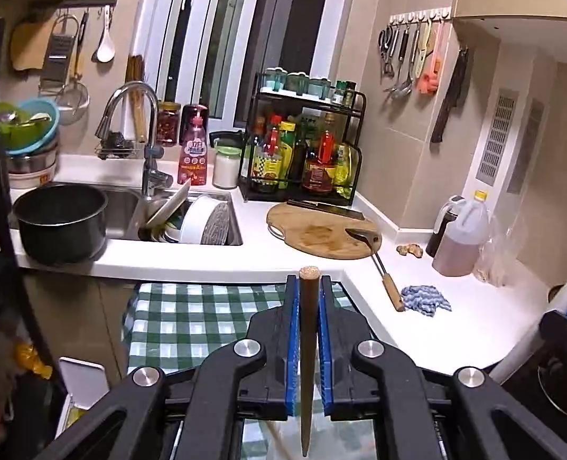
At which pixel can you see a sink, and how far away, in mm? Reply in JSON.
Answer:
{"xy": [183, 214], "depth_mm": 897}

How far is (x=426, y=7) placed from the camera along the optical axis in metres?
0.737

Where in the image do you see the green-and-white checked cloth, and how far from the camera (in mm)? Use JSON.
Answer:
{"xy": [204, 319], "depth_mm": 622}

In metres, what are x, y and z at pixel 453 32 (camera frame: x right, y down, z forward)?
(0.451, -0.528, 0.667)

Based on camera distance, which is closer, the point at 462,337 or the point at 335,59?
the point at 462,337

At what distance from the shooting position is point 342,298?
761 millimetres

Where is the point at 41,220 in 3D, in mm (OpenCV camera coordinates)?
(-558, -8, 596)

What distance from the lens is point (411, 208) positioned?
90.0cm

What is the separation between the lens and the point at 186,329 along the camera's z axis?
585 mm

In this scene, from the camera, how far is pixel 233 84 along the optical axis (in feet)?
3.720

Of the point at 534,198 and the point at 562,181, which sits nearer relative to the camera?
the point at 562,181

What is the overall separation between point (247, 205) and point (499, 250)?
30.78 inches

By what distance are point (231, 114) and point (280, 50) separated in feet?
1.040

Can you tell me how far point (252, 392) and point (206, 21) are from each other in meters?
1.275

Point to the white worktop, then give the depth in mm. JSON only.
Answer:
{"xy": [468, 314], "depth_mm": 667}

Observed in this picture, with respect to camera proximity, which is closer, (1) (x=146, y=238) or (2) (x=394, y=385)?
(2) (x=394, y=385)

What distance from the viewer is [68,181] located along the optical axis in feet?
3.146

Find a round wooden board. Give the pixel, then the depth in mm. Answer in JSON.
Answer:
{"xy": [325, 232], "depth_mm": 913}

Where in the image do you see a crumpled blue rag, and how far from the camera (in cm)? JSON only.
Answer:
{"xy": [426, 299], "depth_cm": 66.2}

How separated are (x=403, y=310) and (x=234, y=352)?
0.654 m

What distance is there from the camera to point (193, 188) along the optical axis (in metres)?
1.098

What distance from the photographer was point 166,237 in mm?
870
